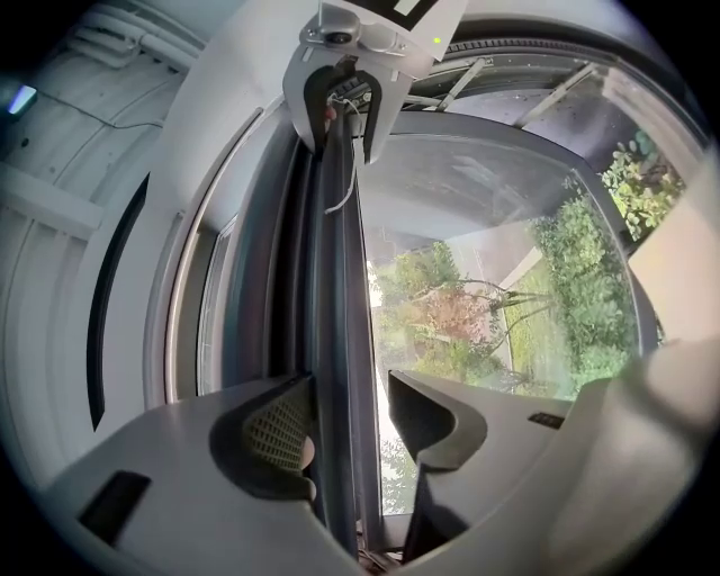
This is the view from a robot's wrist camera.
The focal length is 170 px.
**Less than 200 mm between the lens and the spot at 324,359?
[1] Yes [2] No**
1

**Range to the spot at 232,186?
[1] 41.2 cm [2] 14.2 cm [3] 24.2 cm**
1

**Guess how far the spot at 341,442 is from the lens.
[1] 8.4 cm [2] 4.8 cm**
1

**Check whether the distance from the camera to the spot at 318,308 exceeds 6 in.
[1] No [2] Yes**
1

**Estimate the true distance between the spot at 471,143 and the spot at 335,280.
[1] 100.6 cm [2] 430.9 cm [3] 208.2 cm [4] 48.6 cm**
4

